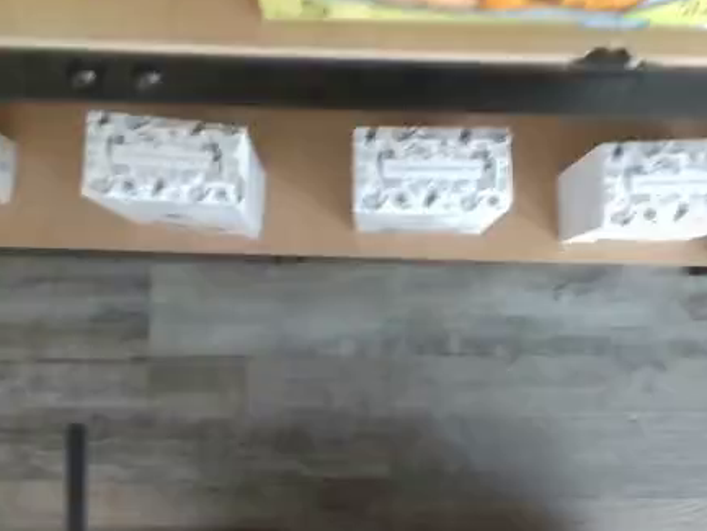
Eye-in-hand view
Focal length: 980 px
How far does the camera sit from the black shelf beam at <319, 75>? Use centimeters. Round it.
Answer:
32 cm
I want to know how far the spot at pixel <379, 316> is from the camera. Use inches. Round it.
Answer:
39 in
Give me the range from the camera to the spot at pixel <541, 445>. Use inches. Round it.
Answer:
39 in
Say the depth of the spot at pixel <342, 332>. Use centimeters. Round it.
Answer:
100 cm
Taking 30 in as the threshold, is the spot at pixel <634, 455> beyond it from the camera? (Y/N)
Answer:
Y
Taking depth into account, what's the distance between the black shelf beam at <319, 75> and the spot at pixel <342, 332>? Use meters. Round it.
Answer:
0.70 m
